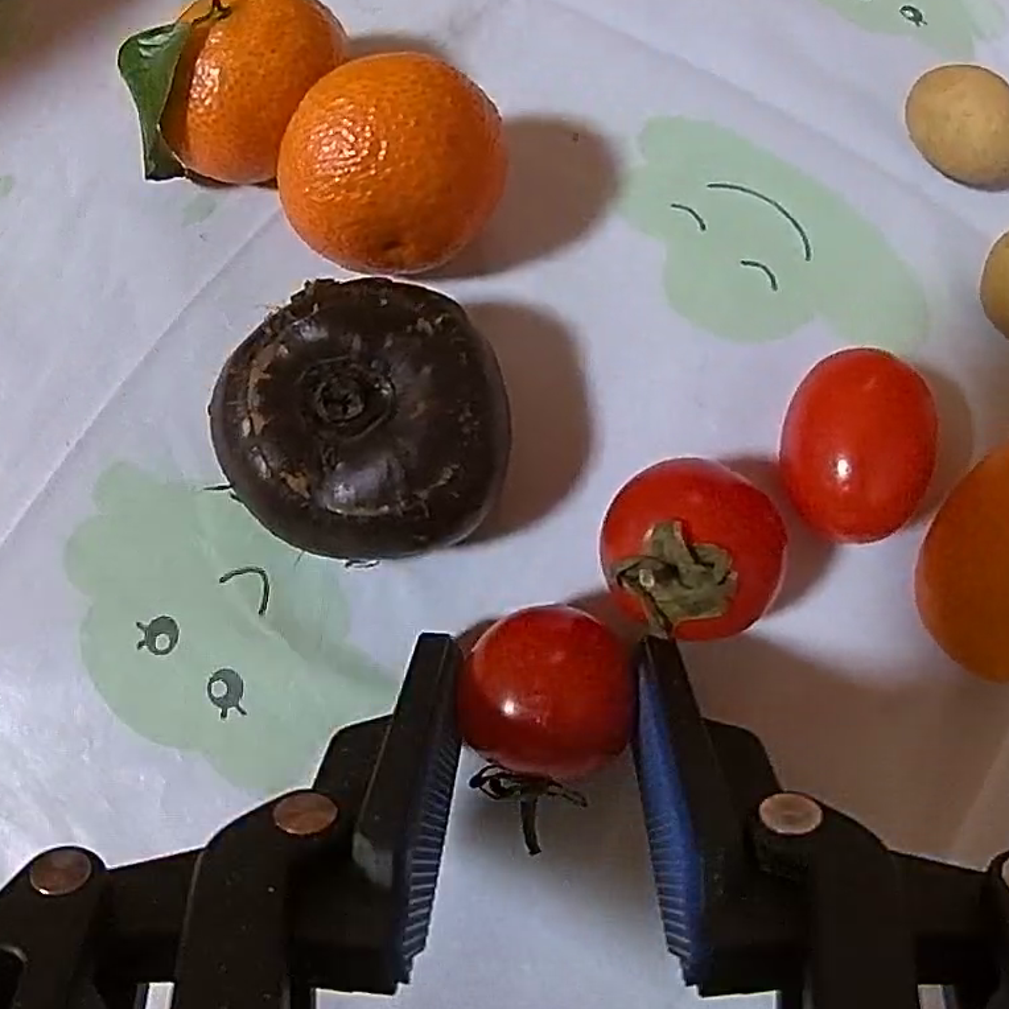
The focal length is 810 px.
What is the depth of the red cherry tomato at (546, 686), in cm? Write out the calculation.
Physical size ≈ 2.4 cm
Endpoints: (543, 775), (549, 606)
Size in the image = sqrt((549 - 543)^2 + (775 - 606)^2) = 169 px
Depth = focal length * physical size / size in the image = 810 * 2.4 / 169 = 11.5 cm
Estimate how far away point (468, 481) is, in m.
0.12
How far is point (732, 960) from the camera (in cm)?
6.4
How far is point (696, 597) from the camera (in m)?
0.11
